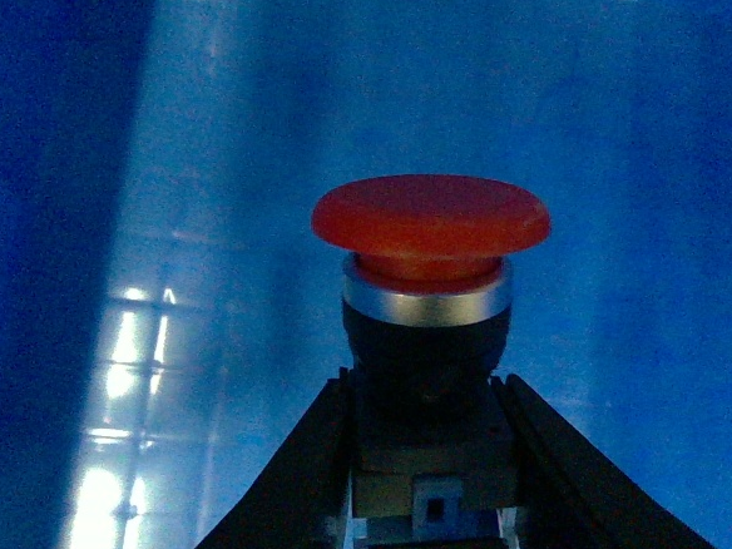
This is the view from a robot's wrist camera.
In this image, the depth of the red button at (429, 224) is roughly 70 mm.
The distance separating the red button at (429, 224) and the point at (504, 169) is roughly 155 mm.
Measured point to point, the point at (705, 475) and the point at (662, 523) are 193 mm apart.
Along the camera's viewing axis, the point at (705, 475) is 212 mm out.
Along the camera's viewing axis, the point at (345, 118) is 202 mm out.
